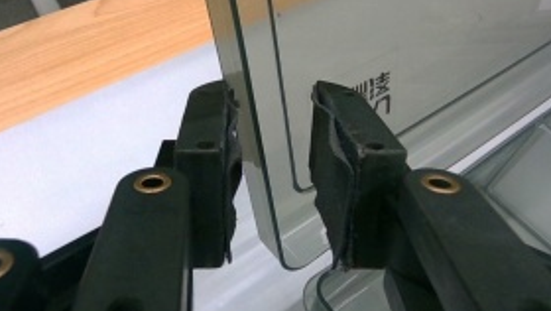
Q: the point at <46, 63> or the point at <485, 294> nearer to camera
(A) the point at <46, 63>
(B) the point at <485, 294>
A: B
Q: Please identify which of the point at <428, 209> and the point at <166, 6> is nearest the camera.
(A) the point at <166, 6>
(B) the point at <428, 209>
A: B
Q: Camera distance of the point at <439, 288>?
(A) 6.3 cm
(B) 1.7 cm
(C) 12.0 cm
(D) 3.3 cm
A: A
Q: In terms of depth, which comes first from the camera: the point at <121, 126> or the point at <113, 270>?
(A) the point at <113, 270>
(B) the point at <121, 126>
A: A
Q: I want to know how far the point at <46, 63> is from the point at <428, 209>.
(A) 94.0 cm
(B) 23.3 cm
(C) 11.6 cm
(D) 46.8 cm
A: B
